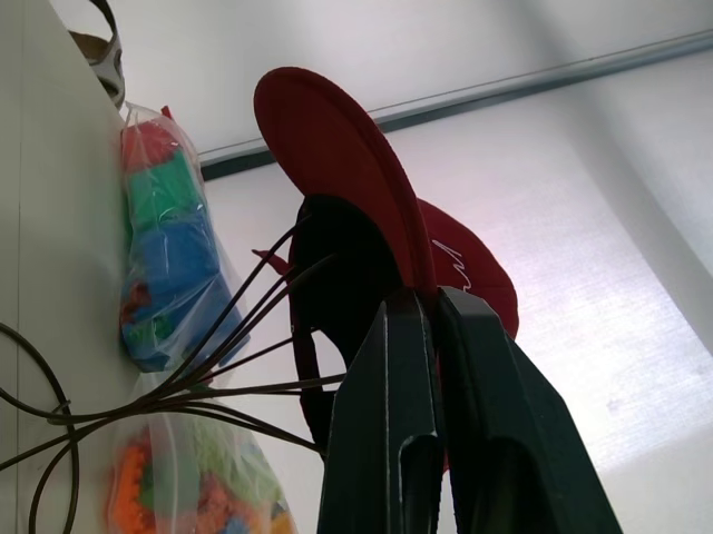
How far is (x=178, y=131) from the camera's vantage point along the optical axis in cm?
51.9

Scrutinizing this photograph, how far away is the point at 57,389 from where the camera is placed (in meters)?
0.270

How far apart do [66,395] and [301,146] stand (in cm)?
25.1

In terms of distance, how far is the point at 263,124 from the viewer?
0.146 m

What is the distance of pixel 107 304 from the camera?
37.8 centimetres

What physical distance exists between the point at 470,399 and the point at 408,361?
1.1 cm

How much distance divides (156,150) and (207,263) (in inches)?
6.58

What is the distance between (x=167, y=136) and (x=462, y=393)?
20.51 inches

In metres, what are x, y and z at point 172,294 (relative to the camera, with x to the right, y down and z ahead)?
(-0.154, 0.024, 0.378)

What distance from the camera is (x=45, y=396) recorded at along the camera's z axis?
0.855 feet

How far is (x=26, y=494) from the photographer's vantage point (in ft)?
0.768

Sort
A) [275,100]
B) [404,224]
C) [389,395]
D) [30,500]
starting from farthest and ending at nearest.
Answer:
[30,500]
[275,100]
[404,224]
[389,395]

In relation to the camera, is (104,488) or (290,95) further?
(104,488)

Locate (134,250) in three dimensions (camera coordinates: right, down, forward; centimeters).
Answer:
(-20.2, -1.5, 40.9)

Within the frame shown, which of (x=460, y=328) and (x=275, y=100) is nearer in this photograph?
(x=460, y=328)

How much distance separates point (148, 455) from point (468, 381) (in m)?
0.319

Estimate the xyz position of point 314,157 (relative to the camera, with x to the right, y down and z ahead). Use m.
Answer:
(-0.011, -0.034, 0.135)

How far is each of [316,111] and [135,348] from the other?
0.324 metres

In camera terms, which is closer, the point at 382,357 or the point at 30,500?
the point at 382,357

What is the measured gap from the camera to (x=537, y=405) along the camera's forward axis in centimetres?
6.3

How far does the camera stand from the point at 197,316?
0.392 metres

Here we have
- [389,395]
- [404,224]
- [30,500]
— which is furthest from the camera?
[30,500]

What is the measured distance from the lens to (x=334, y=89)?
0.107m
